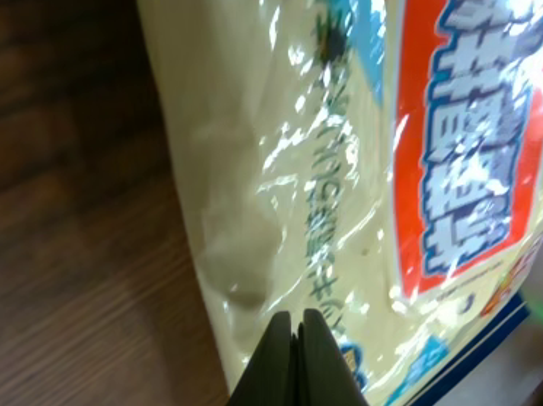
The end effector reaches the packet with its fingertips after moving 1.5 centimeters to the right, 5.6 centimeters up and 1.4 centimeters forward.
